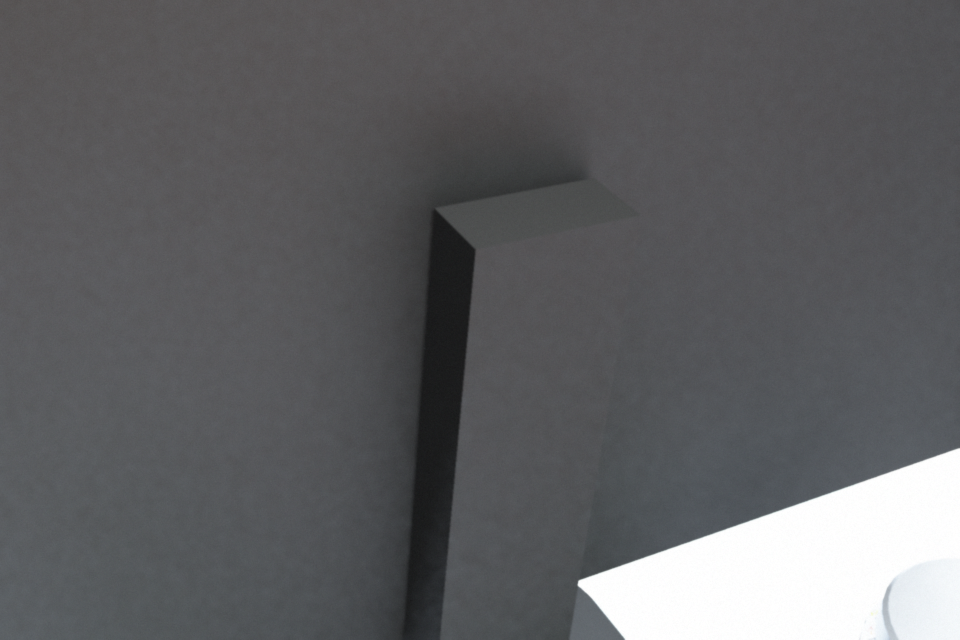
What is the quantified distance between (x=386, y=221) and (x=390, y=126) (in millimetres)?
30

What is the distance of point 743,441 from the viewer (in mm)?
515

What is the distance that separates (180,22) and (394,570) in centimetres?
21.5

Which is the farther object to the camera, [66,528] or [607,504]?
[607,504]

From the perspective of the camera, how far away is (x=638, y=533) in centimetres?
51.2

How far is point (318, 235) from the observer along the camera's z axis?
1.193 ft

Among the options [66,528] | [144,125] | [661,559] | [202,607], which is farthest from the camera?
[661,559]

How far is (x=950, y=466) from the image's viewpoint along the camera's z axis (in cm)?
75.4

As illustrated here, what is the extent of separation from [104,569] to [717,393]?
0.229 m

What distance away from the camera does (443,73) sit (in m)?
0.356

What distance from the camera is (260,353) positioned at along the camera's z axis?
0.375 meters

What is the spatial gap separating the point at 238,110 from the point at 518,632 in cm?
22.1

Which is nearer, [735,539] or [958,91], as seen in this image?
[958,91]

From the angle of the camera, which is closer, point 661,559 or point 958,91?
point 958,91

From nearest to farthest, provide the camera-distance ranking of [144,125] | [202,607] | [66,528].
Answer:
[144,125] → [66,528] → [202,607]

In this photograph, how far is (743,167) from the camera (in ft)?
1.420

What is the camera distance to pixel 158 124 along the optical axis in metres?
0.323

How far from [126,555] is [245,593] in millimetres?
48

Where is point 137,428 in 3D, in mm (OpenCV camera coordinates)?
(-96, 30, 368)

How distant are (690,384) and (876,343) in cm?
9.4

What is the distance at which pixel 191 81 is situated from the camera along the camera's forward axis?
1.053 feet

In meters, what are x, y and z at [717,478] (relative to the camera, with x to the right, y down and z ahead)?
(0.094, 0.063, 0.519)

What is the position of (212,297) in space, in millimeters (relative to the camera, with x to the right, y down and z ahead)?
(-73, -6, 357)
